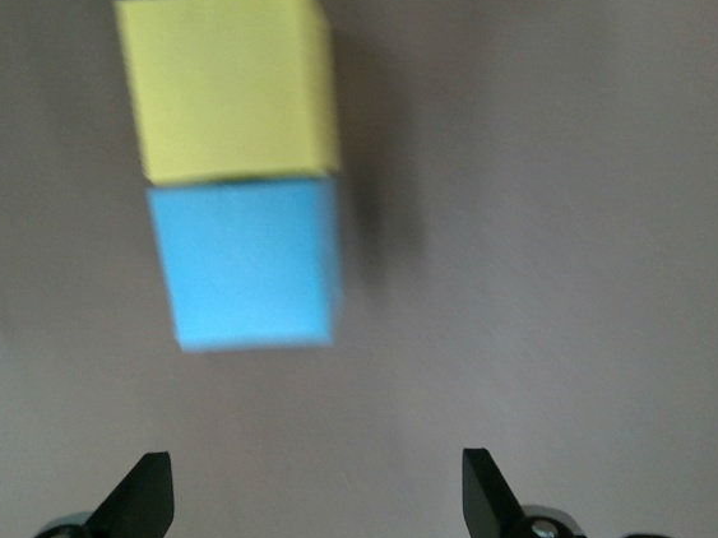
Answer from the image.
Pixel (x=626, y=107) or pixel (x=577, y=523): which one is nearer the camera?
Pixel (x=626, y=107).
Depth of the blue block at (x=251, y=261) from the viewer?
0.175 metres.
how far away is pixel (x=22, y=221) from the camera in this shot
0.241 metres.
Less than 0.19 metres between the lens and pixel (x=699, y=504)?
No.
What distance separates the blue block at (x=251, y=261) from pixel (x=699, y=504)?
0.268 metres.
